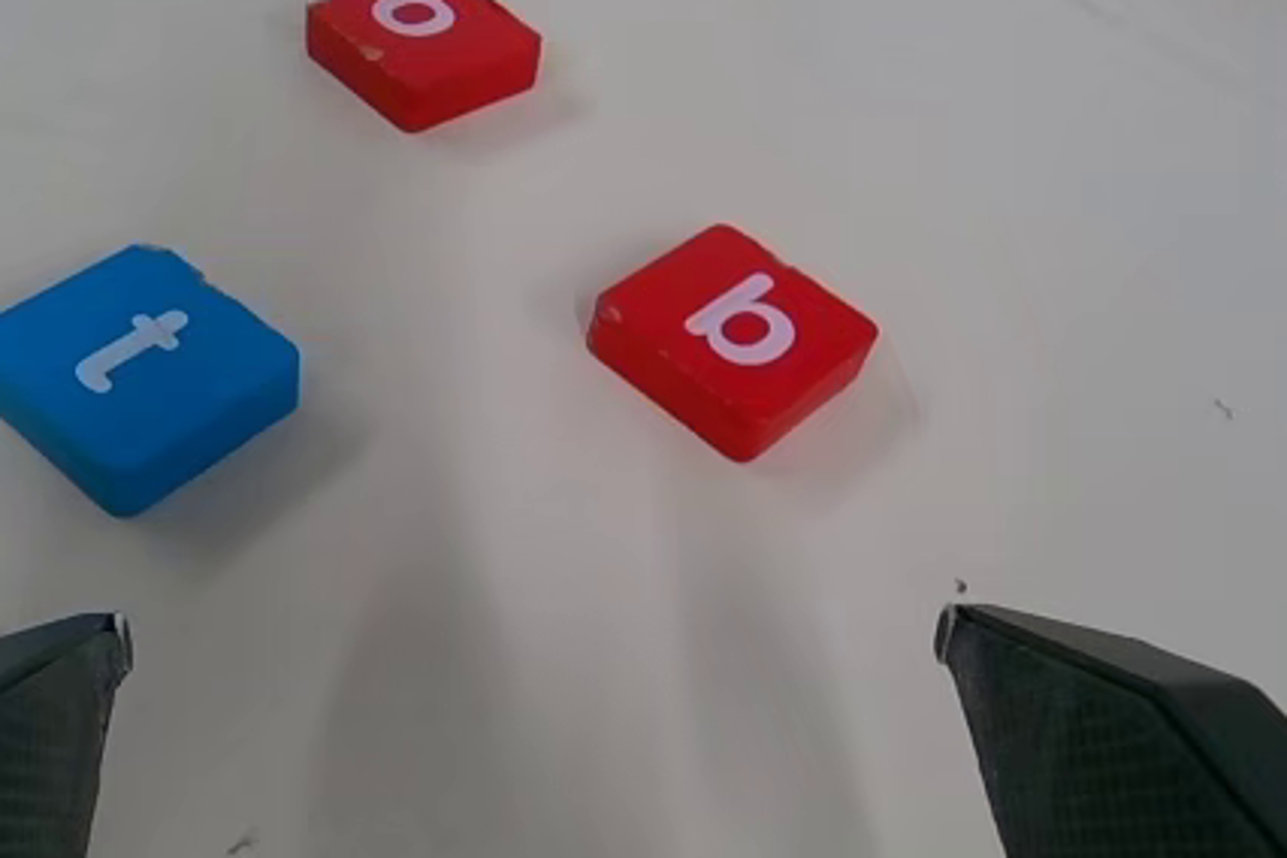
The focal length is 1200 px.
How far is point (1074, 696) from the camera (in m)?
0.082
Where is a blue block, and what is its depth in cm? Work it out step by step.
Position in the image: (134, 373)
Edge pixels: (27, 440), (233, 302)
Span in the image = √((233 − 27)² + (440 − 302)²) = 248 px
Physical span ≈ 3.1 cm
Distance from the camera = focal length × physical span ÷ span in the image = 1200 × 3.1 ÷ 248 = 15.0 cm
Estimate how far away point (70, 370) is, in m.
0.144
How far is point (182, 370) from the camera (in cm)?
14.8
